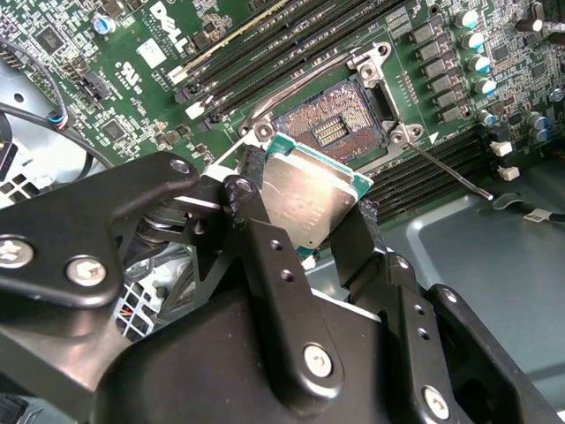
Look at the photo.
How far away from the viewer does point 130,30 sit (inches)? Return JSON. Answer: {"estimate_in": 7.7}
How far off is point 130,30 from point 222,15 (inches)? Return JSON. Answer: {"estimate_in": 2.1}
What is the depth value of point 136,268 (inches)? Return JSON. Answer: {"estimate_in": 11.8}
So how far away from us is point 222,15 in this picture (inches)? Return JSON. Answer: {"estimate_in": 7.5}
